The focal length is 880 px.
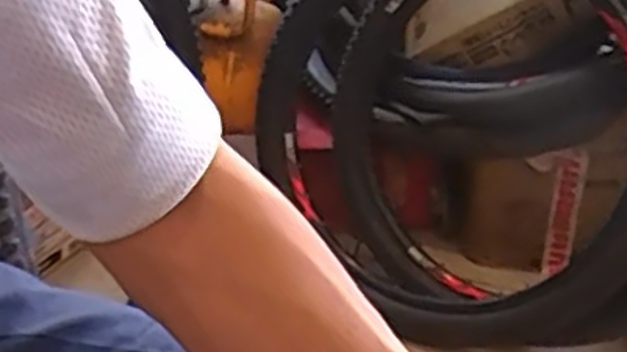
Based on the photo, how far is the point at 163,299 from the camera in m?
0.418

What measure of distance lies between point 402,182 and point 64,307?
1.040 m

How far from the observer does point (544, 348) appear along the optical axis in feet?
4.591

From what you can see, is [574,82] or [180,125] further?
[574,82]

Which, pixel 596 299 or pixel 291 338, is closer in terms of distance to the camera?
pixel 291 338

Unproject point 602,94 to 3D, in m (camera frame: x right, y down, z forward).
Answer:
(0.459, -0.129, 1.387)

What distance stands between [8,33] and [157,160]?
84 millimetres

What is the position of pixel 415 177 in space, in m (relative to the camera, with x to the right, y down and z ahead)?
(0.176, 0.003, 1.524)

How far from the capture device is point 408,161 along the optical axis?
1517mm

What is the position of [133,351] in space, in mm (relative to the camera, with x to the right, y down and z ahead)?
(-105, 103, 524)

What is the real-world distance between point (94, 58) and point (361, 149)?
1.155m

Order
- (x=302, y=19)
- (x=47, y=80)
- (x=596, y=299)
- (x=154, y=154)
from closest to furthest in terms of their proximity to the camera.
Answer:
1. (x=47, y=80)
2. (x=154, y=154)
3. (x=596, y=299)
4. (x=302, y=19)

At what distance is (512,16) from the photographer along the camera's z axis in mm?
1404

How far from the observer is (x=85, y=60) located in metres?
0.347

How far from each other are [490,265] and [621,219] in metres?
0.321

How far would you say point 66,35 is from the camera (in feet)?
1.112

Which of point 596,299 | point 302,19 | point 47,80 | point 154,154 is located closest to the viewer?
point 47,80

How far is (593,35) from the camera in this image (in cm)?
136.3

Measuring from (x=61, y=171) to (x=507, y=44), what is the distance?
1156 mm

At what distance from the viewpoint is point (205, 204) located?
40.8cm

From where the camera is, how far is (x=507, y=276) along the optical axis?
1550mm

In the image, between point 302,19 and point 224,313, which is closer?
point 224,313

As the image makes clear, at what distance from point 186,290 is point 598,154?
1.125 metres
